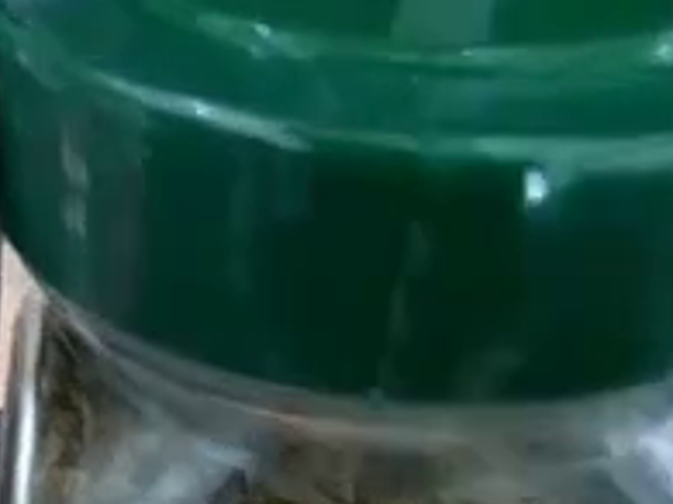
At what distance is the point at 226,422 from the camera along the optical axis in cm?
6.0

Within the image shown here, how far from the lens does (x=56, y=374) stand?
2.50 inches

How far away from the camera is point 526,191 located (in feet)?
0.163

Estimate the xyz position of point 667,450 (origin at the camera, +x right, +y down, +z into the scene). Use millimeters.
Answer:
(18, 11, 65)

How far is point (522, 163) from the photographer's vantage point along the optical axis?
49mm

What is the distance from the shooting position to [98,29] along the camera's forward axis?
0.175 feet

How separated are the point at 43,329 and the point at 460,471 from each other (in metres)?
0.025

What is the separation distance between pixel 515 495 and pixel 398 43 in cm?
2.5

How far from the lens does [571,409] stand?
0.188 ft

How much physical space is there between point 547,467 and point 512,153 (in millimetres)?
21

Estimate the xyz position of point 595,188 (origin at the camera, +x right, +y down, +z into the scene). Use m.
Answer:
(0.011, -0.003, 0.050)

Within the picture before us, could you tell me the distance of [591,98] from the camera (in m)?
0.052

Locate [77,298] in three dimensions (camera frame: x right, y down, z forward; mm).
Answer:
(-14, 2, 57)

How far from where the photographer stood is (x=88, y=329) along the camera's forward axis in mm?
59

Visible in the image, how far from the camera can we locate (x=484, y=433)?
58 millimetres
